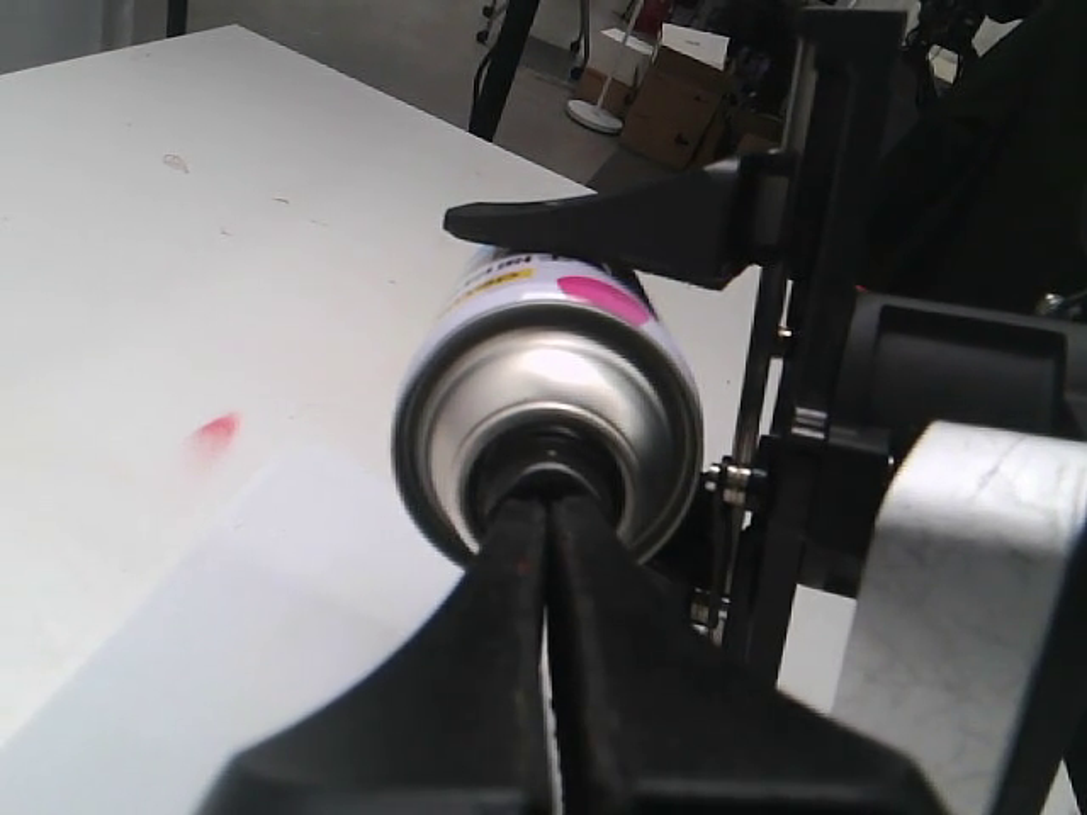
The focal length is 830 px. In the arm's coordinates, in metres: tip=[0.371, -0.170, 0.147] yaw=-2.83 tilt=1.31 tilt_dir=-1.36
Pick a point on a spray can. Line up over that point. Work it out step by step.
Spray can: pixel (552, 399)
Going straight down, the gripper lands: below the image
Gap right in the image ≈ -0.003 m
Gap up in the image ≈ 0.033 m
Image right, in the arm's axes = (cos(yaw), sin(yaw)) = (cos(-2.83), sin(-2.83)) = (-0.952, -0.307)
Image up, in the arm's axes = (-sin(yaw), cos(yaw)) = (0.307, -0.952)
Move = gap right × image right + gap up × image up = -0.003 × (-0.952, -0.307) + 0.033 × (0.307, -0.952) = (0.013, -0.030) m
New position = tip + move = (0.371, -0.170) + (0.013, -0.030) = (0.384, -0.200) m
Length of the move = √(0.013² + (-0.030)²) = 0.033 m
Lined up to begin with (within 0.02 m)? 0.033 ≥ 0.02, so no
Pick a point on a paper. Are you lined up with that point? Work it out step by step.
Paper: pixel (223, 630)
Going straight down, the gripper lands: below the image
Gap right in the image ≈ -0.047 m
Gap up in the image ≈ 0.108 m
Image right, in the arm's axes = (cos(yaw), sin(yaw)) = (cos(-2.83), sin(-2.83)) = (-0.952, -0.307)
Image up, in the arm's axes = (-sin(yaw), cos(yaw)) = (0.307, -0.952)
Move = gap right × image right + gap up × image up = -0.047 × (-0.952, -0.307) + 0.108 × (0.307, -0.952) = (0.078, -0.088) m
New position = tip + move = (0.371, -0.170) + (0.078, -0.088) = (0.449, -0.258) m
Length of the move = √(0.078² + (-0.088)²) = 0.118 m
Lined up (within 0.02 m)? 0.118 ≥ 0.02, so no
